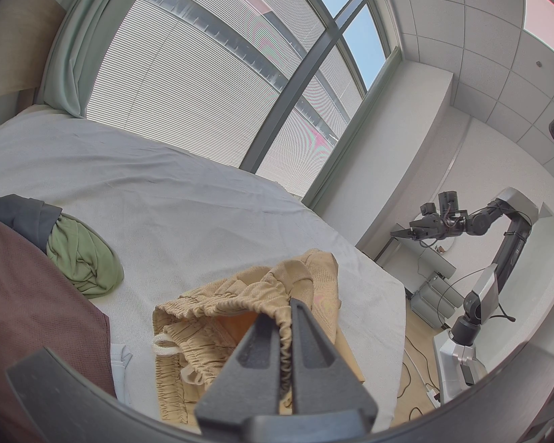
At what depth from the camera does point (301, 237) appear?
0.78 meters

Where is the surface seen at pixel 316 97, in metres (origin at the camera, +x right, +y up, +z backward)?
(0.385, 1.212, -1.436)

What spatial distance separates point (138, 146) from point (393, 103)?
105.06 inches

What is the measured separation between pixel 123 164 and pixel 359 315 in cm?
88.8

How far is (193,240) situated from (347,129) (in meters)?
2.16

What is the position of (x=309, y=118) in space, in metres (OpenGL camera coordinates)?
(0.323, 1.019, -1.550)

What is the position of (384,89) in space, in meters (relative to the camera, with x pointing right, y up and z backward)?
(1.451, 1.777, -1.726)

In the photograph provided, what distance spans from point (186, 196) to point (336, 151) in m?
1.92

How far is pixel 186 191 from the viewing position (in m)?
0.56

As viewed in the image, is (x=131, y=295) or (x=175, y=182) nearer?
(x=131, y=295)

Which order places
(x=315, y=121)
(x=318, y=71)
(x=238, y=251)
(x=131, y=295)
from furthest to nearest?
(x=315, y=121) > (x=318, y=71) > (x=238, y=251) > (x=131, y=295)

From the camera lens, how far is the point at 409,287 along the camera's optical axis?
2101mm

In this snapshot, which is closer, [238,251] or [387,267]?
[238,251]

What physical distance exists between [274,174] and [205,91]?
3.277 feet

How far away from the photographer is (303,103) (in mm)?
1398

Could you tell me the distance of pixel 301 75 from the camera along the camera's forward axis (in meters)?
1.21

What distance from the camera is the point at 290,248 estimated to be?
629 mm

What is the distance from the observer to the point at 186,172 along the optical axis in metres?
0.70

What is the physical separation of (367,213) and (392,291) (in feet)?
4.27

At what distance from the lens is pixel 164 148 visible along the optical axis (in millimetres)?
796

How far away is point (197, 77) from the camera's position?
846 millimetres

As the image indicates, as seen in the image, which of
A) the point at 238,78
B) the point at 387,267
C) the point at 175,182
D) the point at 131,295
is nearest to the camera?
the point at 131,295

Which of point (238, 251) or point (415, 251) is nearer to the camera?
point (238, 251)
